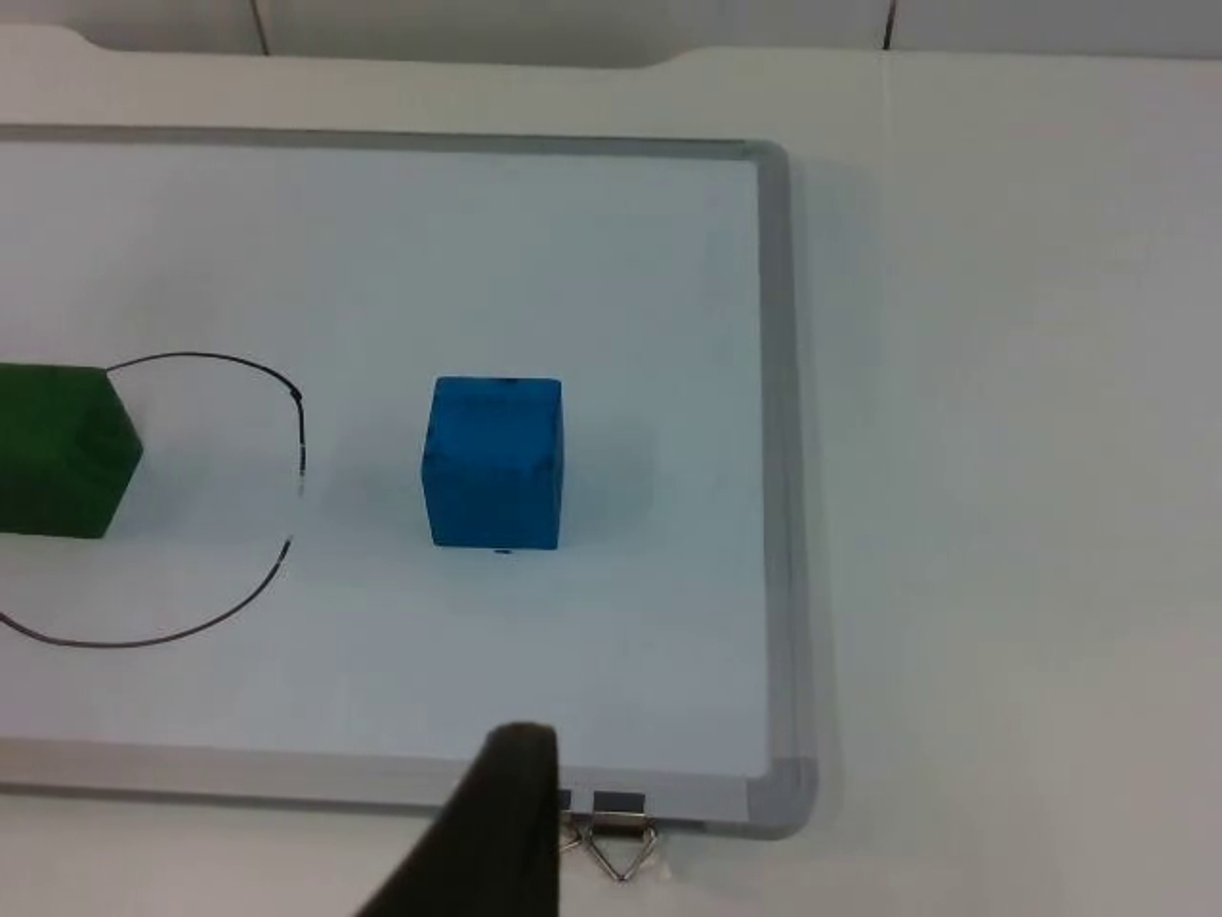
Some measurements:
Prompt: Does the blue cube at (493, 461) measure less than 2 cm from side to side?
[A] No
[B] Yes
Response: A

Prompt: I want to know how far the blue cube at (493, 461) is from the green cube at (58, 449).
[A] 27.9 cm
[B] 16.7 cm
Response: B

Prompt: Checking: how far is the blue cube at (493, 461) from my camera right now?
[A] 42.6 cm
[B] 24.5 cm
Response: A

